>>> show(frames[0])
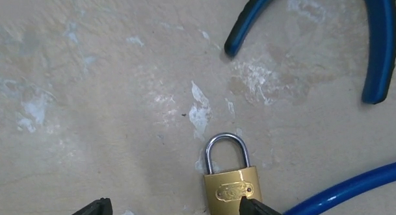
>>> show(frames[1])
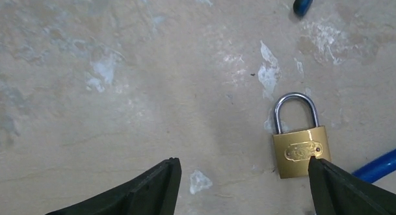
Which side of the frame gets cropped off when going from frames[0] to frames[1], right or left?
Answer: right
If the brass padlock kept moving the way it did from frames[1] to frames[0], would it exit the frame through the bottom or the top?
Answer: the bottom
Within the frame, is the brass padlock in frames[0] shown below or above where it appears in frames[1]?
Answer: below
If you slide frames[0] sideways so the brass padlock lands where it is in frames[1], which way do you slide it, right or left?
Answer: right
